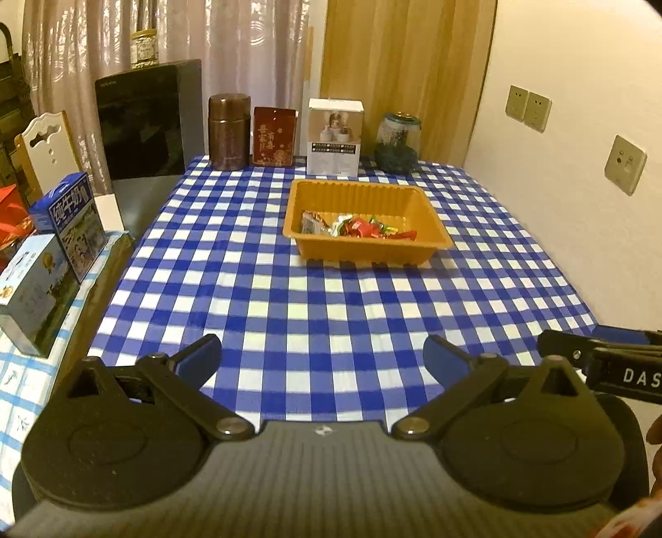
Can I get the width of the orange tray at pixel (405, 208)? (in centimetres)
I'd put it at 27.4 cm.
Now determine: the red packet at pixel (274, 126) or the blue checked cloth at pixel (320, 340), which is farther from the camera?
I'd go with the red packet.
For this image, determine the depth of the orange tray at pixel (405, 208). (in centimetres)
63.9 cm.
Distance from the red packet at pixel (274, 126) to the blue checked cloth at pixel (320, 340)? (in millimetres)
Around 566 mm.
